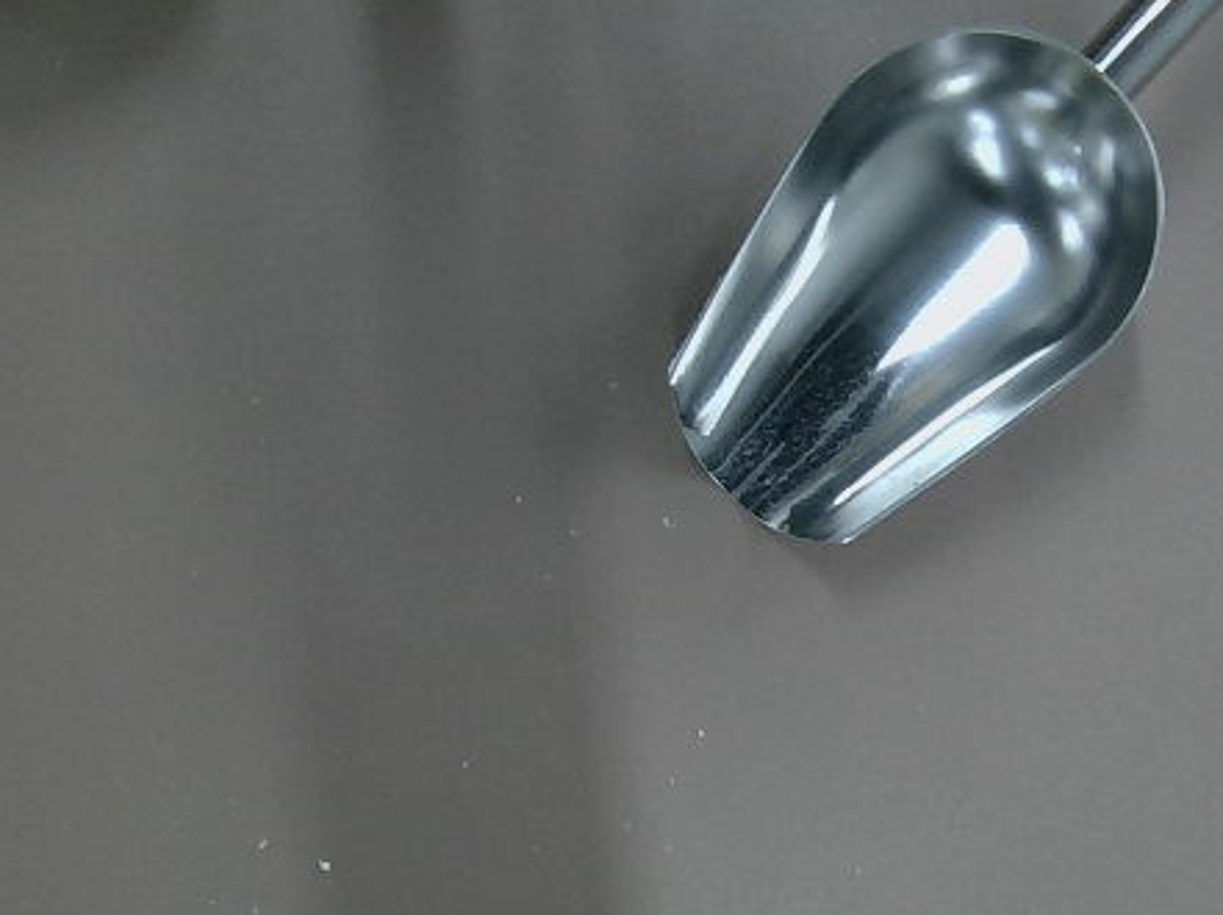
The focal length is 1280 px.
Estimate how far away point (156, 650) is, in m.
0.380
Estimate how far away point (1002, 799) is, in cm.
37.7
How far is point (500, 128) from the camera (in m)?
0.377
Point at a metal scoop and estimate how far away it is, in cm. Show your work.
Position in the image: (924, 273)
Edge pixels: (835, 101), (1135, 301)
Span in pixels = √((1135 - 835)² + (301 - 101)²) = 361 px
Actual span ≈ 9.6 cm
Depth = focal length · actual span / span in pixels = 1280 · 9.6 / 361 = 34.0 cm
